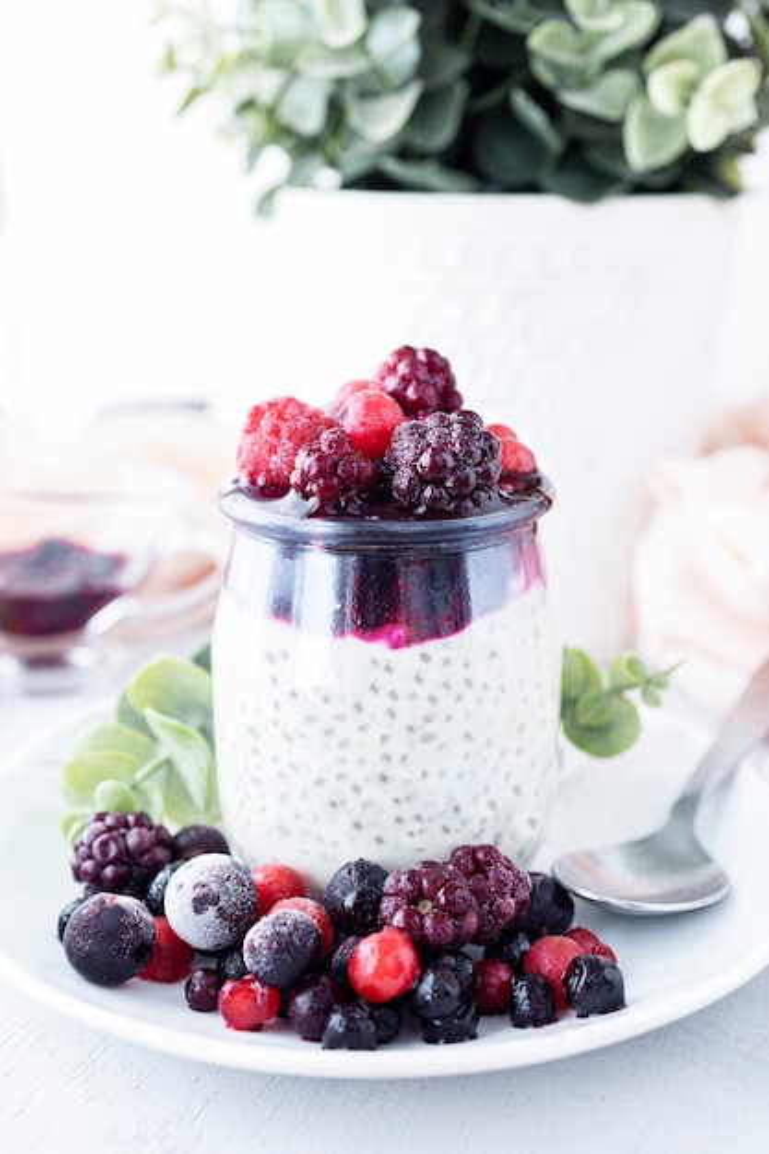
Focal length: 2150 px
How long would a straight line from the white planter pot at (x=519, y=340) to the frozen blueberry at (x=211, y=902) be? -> 24.9 cm
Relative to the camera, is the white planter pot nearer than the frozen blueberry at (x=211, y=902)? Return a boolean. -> false
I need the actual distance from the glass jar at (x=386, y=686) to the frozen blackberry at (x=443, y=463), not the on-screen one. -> 5.1 cm
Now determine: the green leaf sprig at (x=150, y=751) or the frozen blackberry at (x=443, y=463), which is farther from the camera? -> the green leaf sprig
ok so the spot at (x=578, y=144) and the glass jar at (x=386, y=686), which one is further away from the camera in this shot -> the spot at (x=578, y=144)
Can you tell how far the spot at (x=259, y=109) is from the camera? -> 65.5 cm
